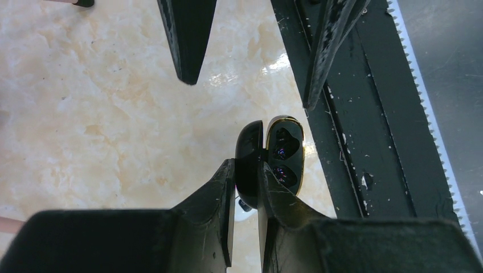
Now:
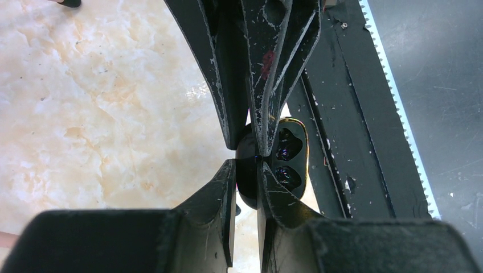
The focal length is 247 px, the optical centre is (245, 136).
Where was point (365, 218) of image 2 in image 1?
[383, 215]
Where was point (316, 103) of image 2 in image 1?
[331, 96]
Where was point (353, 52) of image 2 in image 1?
[373, 40]
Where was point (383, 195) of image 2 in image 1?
[402, 192]
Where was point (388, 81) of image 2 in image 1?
[411, 70]
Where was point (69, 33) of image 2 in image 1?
[84, 33]
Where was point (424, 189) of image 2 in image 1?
[450, 186]
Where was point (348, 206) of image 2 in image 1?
[365, 202]
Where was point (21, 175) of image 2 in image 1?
[48, 170]
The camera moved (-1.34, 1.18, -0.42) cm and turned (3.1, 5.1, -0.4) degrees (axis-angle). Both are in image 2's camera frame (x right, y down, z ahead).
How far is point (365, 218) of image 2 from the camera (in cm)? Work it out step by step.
Same point in image 1: (383, 215)
Lens distortion: small
With the camera's turn undone = (383, 215) rotated by (-3.1, -5.1, 0.4) degrees = (357, 227)
Shift in y = 227 - 218 = 9 px, too small to triangulate
Depth by eye ~ 33.9 cm
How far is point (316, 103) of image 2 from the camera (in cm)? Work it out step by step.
Same point in image 1: (331, 96)
Lens distortion: small
With the camera's turn undone = (331, 96) rotated by (-3.1, -5.1, 0.4) degrees = (307, 111)
Shift in x = 307 - 316 = -9 px, too small to triangulate
Depth by eye ~ 34.7 cm
